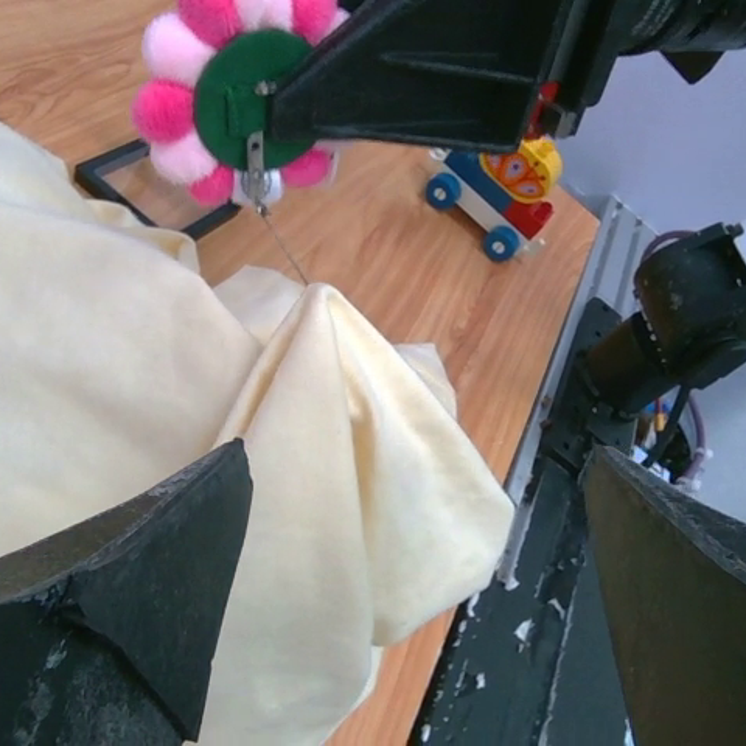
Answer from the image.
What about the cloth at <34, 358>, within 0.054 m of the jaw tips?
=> No.
